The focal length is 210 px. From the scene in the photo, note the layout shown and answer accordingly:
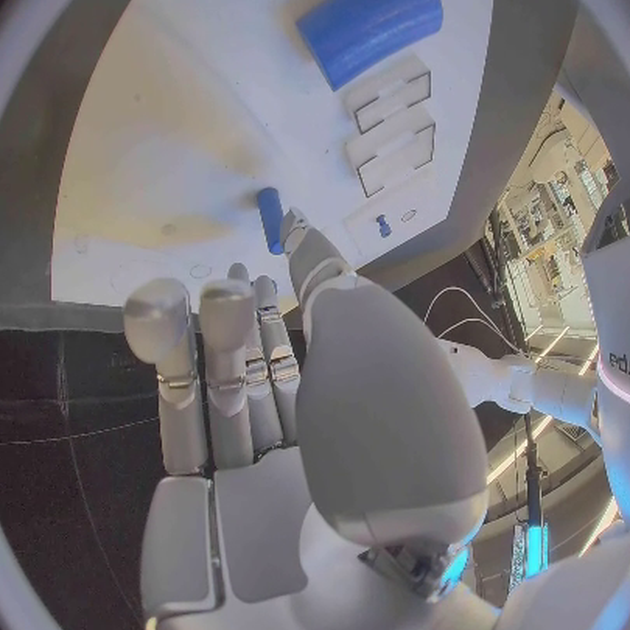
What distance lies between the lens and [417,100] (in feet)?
0.35

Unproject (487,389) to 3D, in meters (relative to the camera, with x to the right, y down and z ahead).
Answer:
(0.377, 0.130, 0.353)

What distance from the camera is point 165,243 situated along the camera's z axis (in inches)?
6.02

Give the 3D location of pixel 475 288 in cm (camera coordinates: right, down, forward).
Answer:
(59.8, -8.2, 64.5)

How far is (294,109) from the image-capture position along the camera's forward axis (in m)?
0.10

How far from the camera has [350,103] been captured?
0.11 meters

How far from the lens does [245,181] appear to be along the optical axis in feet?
0.46

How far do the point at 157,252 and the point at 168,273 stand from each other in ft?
0.11

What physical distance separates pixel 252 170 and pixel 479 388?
0.49 m

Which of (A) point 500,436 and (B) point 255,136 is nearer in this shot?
(B) point 255,136

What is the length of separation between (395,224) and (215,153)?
0.811 feet

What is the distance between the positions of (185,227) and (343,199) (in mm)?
147

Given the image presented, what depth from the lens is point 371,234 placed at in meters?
0.28

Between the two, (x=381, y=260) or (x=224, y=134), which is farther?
(x=381, y=260)

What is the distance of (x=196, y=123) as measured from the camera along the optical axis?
88 mm

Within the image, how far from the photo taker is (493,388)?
0.36m

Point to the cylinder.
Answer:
(367, 22)

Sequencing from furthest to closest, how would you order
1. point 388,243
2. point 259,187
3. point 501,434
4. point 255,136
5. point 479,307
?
point 501,434
point 479,307
point 388,243
point 259,187
point 255,136

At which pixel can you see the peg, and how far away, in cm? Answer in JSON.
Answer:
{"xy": [271, 220], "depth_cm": 13.6}
